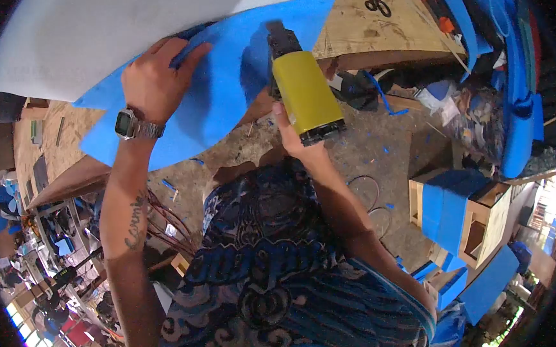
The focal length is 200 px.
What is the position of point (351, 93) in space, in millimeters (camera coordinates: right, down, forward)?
(500, -538, 1188)

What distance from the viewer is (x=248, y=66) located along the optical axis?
293mm

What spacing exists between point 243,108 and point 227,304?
318 millimetres

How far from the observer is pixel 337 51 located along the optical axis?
14.26 inches

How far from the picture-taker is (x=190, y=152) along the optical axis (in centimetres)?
35.6

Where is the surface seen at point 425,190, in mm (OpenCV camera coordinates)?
(1091, 137, 1156)

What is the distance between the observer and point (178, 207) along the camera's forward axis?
1.28 metres

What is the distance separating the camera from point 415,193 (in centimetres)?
130.7

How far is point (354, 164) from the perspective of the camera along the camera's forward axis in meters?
1.31

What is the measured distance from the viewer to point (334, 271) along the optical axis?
9.26 inches

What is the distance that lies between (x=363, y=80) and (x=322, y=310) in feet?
4.43

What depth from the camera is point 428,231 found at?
118.8cm

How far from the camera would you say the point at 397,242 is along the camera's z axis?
1500mm

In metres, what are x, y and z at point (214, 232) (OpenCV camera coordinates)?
(-0.104, 0.098, 0.304)
